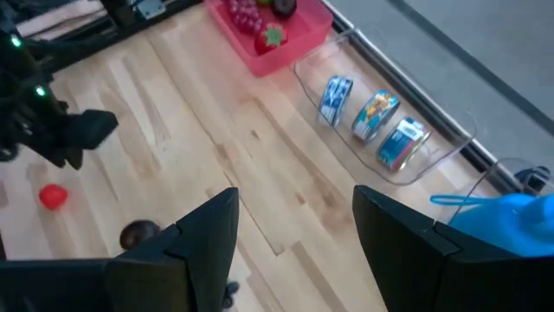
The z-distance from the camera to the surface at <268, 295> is 41.3 cm.
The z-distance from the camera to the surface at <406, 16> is 175.5 cm.
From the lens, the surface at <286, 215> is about 45.8 cm away.
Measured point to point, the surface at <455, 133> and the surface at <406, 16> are 159.8 cm apart.
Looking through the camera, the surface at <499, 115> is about 146.0 cm away.
